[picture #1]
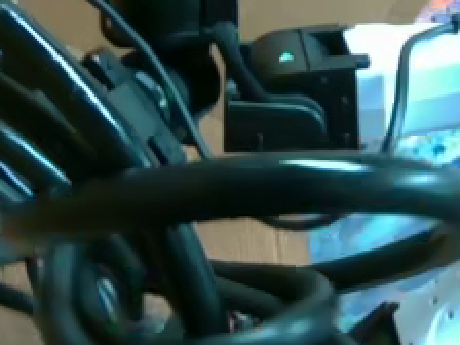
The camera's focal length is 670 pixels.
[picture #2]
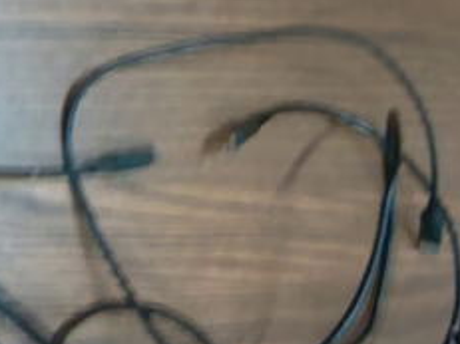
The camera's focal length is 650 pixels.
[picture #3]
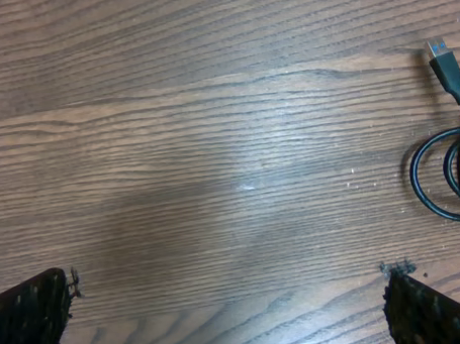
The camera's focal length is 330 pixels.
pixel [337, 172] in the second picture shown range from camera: 42 centimetres.
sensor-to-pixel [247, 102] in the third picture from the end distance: 35 centimetres.
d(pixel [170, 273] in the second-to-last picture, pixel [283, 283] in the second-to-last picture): 8 centimetres.
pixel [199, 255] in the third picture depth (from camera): 24 centimetres.
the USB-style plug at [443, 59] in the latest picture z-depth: 22 centimetres.
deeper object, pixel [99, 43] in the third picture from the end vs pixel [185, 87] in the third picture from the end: Pixel [99, 43] in the third picture from the end.
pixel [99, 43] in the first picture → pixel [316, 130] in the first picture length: 66 centimetres.
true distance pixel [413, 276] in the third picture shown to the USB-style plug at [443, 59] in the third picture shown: 16 centimetres.
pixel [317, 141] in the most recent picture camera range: 24 centimetres.
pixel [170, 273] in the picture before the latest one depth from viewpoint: 33 centimetres.
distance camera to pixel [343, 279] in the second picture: 41 centimetres.
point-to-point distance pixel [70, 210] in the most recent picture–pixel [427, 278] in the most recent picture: 27 centimetres.
